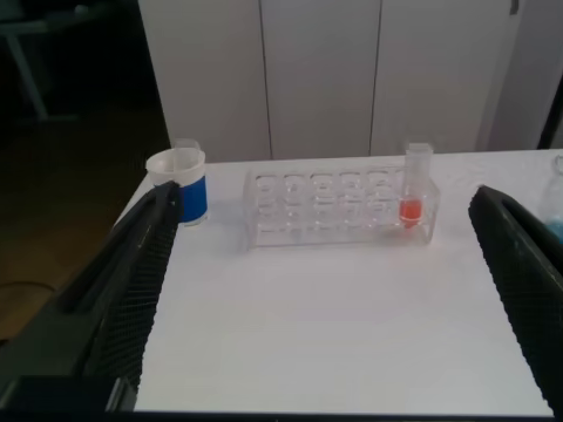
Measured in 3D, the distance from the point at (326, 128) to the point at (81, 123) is 2.40 m.
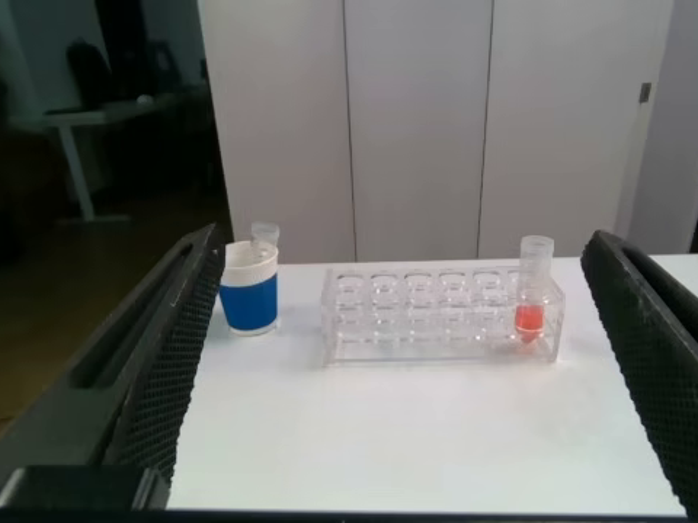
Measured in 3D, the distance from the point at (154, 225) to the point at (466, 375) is 3.11 m.
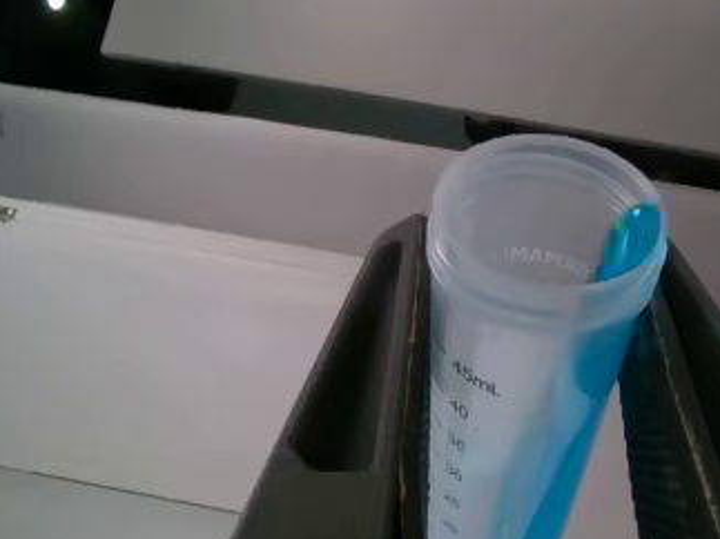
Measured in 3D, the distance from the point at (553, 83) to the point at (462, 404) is 1.53 m.
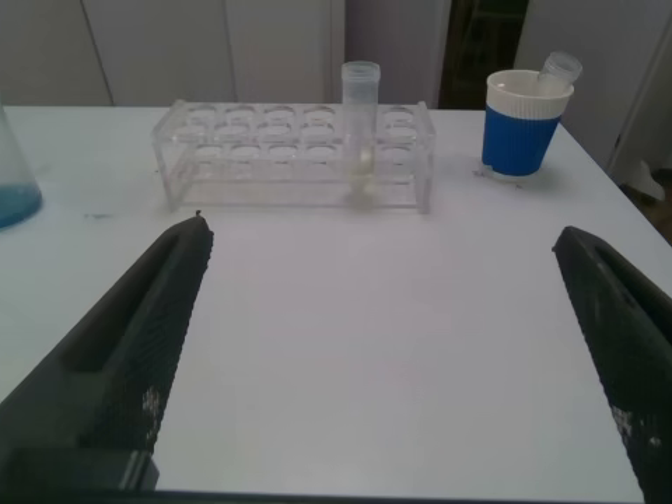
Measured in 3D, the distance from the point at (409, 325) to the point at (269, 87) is 1.10 m.
